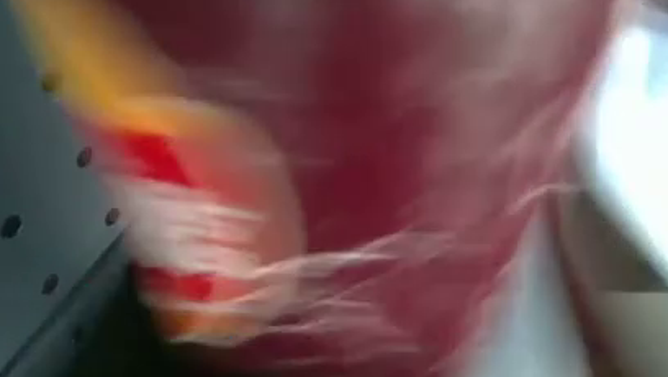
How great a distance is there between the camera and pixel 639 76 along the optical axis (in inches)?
13.99

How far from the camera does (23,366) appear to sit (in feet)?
0.45

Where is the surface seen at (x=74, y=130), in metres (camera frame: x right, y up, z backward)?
(-0.062, 0.014, -0.127)

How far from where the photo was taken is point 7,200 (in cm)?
11.5

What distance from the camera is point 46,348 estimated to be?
0.14m

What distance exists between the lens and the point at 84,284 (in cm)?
14.9

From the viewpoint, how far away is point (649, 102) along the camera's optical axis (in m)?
0.34

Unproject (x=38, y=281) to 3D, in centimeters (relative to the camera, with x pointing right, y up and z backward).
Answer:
(-7.3, -2.3, -13.3)

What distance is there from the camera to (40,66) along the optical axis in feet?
0.37

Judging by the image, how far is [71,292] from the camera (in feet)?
0.48

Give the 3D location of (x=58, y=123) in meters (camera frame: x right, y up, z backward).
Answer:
(-0.064, 0.015, -0.123)

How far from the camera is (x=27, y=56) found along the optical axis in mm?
109
